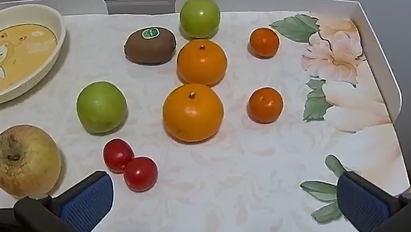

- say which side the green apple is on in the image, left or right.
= left
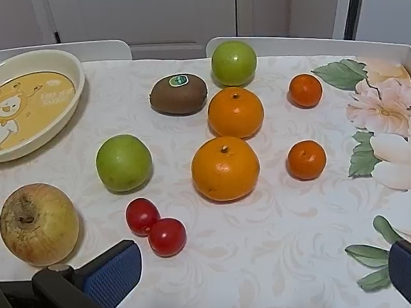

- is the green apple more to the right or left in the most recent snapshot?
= left
